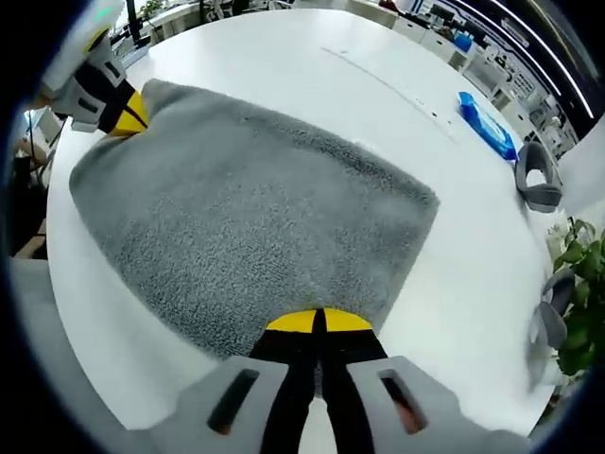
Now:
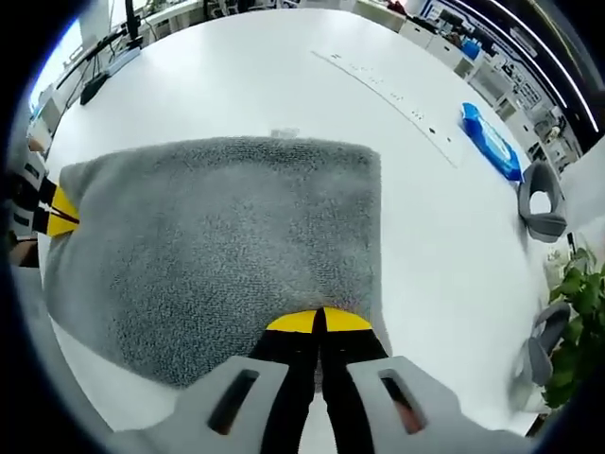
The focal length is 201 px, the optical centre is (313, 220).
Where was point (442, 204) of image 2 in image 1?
[449, 173]
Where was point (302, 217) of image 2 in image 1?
[341, 173]
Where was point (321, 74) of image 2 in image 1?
[335, 67]
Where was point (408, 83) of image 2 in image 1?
[409, 75]
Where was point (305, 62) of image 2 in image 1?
[319, 57]
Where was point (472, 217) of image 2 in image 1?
[475, 185]
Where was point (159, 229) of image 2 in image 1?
[205, 188]
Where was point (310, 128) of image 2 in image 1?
[334, 109]
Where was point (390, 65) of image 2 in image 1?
[392, 60]
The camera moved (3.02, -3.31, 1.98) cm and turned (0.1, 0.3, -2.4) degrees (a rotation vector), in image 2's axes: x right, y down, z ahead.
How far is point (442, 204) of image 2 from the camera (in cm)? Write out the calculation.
Same point in image 1: (449, 173)
Lens distortion: too large to triangulate
Depth by eye ≈ 17.5 cm
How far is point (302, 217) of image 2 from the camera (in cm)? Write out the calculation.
Same point in image 1: (341, 173)
Lens distortion: small
Without the rotation = (341, 173) rotated by (-0.1, -0.3, 2.4) degrees = (342, 175)
Parallax in y = 175 − 217 = -42 px
Pixels from centre = 175 − 220 = -45 px
Depth = (focal length × move down − pixels from centre × move ahead) / parallax = (201 × (-3.31) − (-45) × 1.98) / (-42) = (-665.31 − (-89.1)) / (-42) = -576.21 / (-42) = 13.7 cm
